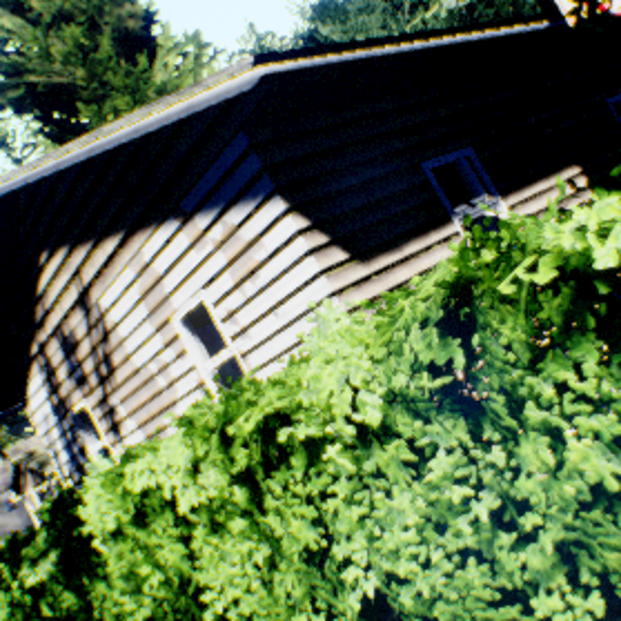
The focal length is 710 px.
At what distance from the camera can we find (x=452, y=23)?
133 ft

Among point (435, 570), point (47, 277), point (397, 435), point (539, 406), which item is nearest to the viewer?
point (539, 406)

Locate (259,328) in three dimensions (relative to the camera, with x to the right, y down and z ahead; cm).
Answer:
(-52, 17, 807)

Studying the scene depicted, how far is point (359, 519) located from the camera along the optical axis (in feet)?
16.5

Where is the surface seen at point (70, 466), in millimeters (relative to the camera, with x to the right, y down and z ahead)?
(-4458, 2907, 14514)

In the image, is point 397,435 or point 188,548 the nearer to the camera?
point 397,435

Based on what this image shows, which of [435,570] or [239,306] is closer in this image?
[435,570]

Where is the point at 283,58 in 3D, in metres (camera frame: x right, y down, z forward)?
(-0.20, -2.09, 5.85)

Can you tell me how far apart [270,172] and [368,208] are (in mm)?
1153

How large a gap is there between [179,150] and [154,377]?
3723 millimetres

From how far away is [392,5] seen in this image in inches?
1869

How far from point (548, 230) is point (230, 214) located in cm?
539

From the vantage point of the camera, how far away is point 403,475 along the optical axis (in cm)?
423

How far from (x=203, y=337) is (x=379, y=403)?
1359 cm

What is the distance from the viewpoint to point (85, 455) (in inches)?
538

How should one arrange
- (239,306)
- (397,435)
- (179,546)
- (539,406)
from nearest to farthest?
(539,406)
(397,435)
(179,546)
(239,306)

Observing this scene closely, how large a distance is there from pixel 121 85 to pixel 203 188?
44.6 ft

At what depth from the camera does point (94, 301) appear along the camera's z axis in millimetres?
10986

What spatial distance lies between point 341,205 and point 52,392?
27.7 ft

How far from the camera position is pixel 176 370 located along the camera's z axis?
32.4 feet

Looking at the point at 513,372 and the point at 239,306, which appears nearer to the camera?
the point at 513,372

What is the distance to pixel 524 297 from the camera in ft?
10.4

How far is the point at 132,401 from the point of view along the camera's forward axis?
37.1 ft
